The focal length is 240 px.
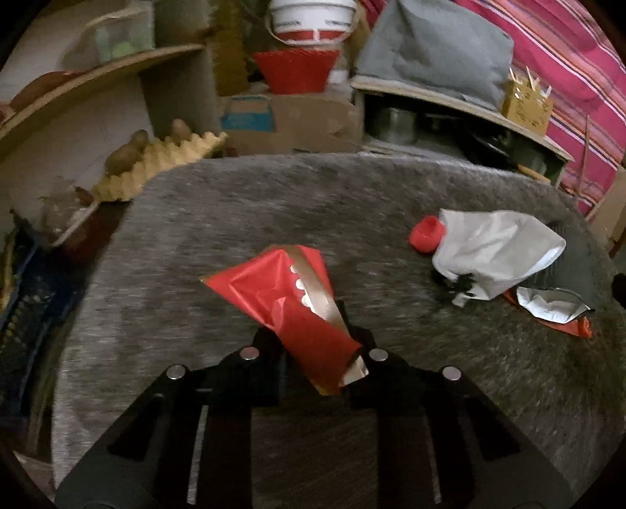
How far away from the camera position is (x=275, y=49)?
0.587 meters

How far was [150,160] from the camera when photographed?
46.9 cm

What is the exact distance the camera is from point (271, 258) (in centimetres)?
10.6

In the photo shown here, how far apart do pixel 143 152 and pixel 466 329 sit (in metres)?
0.750

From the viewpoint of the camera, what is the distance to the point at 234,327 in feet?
0.463

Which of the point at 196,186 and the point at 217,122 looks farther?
the point at 217,122

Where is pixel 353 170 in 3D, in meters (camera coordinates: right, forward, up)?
(0.044, 0.247, 0.086)

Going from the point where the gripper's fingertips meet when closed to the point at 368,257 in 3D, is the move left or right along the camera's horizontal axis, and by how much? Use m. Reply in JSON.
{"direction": "right", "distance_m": 0.042}

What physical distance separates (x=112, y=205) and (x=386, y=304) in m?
0.574

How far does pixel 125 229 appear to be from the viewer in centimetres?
20.9

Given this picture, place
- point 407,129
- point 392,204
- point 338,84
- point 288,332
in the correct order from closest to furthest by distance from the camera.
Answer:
1. point 288,332
2. point 392,204
3. point 338,84
4. point 407,129

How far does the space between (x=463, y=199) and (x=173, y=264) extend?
296 millimetres

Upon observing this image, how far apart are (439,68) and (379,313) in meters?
0.737

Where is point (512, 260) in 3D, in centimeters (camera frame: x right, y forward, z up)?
(12.5, 11.2, -0.6)

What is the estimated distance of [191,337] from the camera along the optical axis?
0.442 ft

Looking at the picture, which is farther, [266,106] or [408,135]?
[408,135]

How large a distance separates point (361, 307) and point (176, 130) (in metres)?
0.604

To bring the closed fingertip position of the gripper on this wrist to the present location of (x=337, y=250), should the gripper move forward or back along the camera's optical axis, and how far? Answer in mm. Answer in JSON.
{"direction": "forward", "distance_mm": 53}

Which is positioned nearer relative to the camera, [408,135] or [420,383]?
[420,383]

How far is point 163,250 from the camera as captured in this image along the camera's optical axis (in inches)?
7.24

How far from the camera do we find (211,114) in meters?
0.510

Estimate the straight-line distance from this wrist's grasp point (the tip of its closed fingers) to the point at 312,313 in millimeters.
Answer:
41

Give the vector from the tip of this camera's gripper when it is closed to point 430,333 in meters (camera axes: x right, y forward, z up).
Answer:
(0.076, 0.006, -0.019)

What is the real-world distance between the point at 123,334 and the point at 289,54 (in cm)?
62.4

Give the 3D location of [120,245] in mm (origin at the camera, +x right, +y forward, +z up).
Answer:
(-200, 192, 5)

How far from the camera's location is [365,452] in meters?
0.091

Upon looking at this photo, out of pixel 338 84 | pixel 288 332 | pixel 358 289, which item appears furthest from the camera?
pixel 338 84
